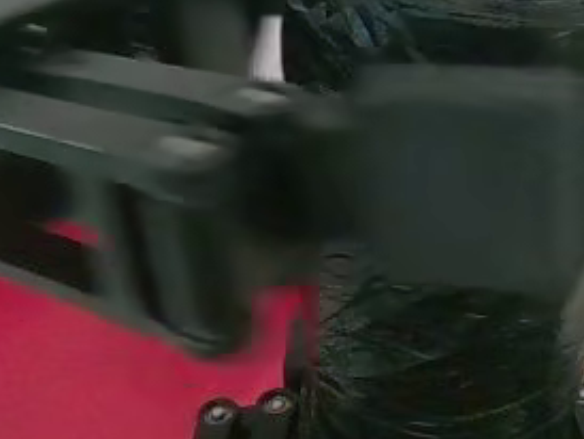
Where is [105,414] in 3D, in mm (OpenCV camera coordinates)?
(-81, 86, 392)

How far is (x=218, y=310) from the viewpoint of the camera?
0.306ft

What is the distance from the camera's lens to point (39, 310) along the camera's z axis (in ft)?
1.37

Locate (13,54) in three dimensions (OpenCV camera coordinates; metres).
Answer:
(-0.029, -0.018, 0.092)

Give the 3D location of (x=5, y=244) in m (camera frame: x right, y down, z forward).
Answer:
(-0.029, 0.002, 0.090)

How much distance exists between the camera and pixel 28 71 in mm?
90

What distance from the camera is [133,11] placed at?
107mm

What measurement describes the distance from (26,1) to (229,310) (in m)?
0.04

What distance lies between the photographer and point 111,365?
0.41m

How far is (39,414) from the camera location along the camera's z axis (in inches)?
15.34

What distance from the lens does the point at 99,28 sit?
102mm

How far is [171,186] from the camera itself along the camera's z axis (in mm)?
86

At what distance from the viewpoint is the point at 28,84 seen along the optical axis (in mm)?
90

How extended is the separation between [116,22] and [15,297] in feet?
1.11
